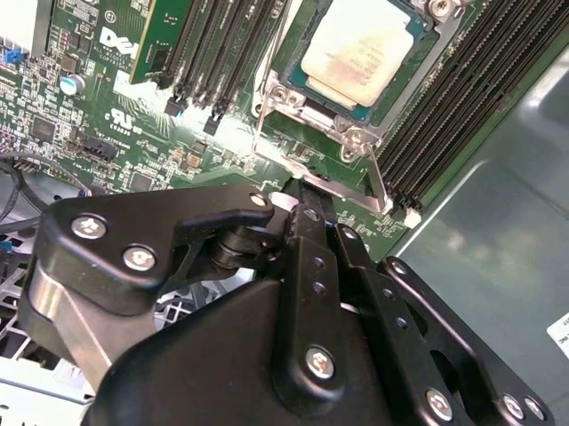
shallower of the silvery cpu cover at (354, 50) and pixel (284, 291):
pixel (284, 291)
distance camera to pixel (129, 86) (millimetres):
182
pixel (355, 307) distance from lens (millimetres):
94
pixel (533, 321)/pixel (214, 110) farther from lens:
pixel (214, 110)
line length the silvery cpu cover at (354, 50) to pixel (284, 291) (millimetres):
130
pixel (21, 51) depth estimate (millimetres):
169
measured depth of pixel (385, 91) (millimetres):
179
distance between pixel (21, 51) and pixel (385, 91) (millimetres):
180
